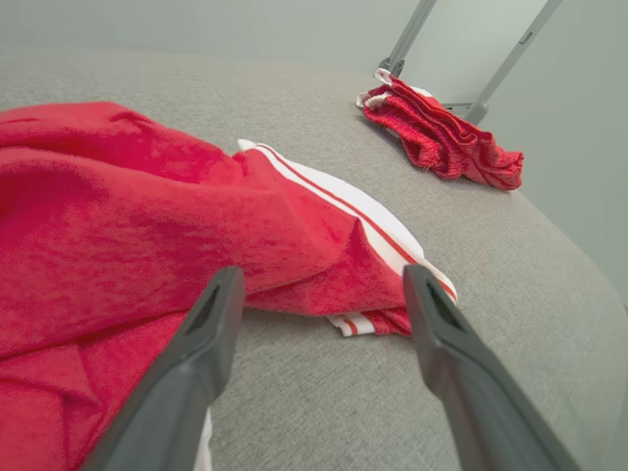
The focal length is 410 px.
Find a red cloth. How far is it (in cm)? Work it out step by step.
Position in the image: (451, 148)
Edge pixels: (424, 168), (456, 116)
Size in the image = √((456 − 424)² + (168 − 116)²) = 61 px
True size ≈ 5.6 cm
Distance from the camera = focal length × true size / size in the image = 410 × 5.6 / 61 = 37.6 cm
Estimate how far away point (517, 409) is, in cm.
6.4
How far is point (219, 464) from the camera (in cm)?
14.5
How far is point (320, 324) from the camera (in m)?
0.207
